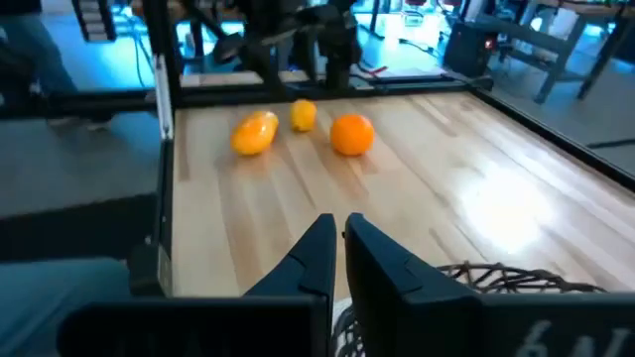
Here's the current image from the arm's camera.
> how far is it the surface at 375,191 to the elongated yellow fruit seen at 255,131
[cm] A rough figure will do. Return JSON.
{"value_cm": 22}
> Does the surface at 584,313 sit beyond the 6 cm mark from the camera? Return JSON.
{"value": false}
> Let me know the depth of the elongated yellow fruit seen at 255,131. [cm] A rough figure will do. Return JSON.
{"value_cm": 53}
